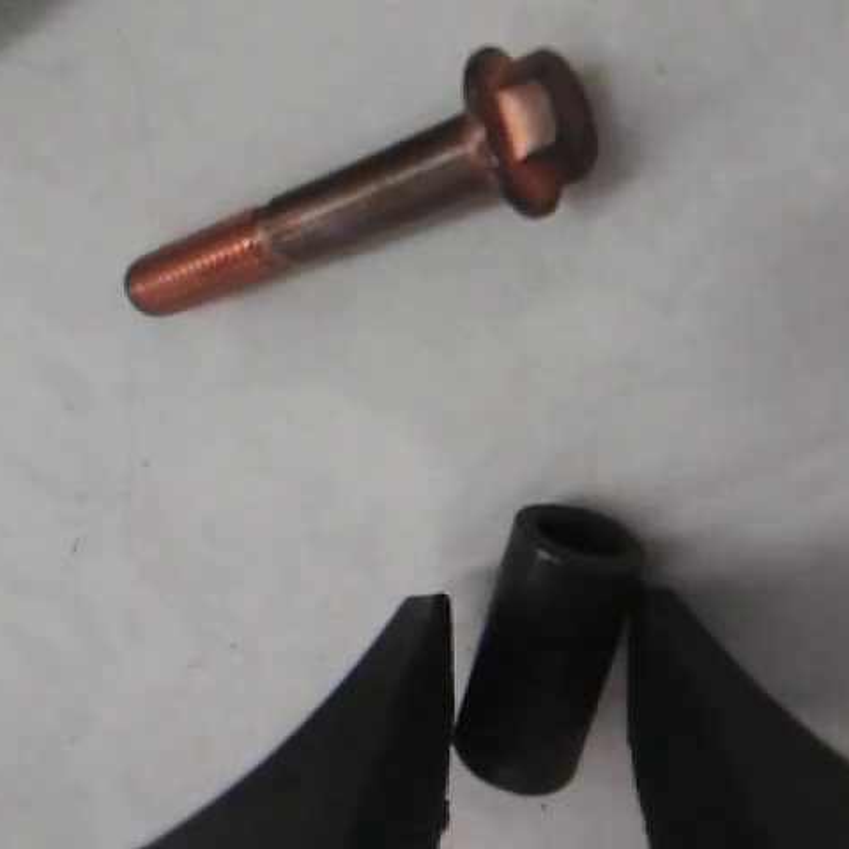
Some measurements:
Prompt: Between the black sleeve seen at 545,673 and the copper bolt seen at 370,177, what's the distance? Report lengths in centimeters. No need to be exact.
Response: 7 centimetres

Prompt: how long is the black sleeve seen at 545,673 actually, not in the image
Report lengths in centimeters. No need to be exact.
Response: 4 centimetres

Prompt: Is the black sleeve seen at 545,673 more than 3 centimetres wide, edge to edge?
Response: no

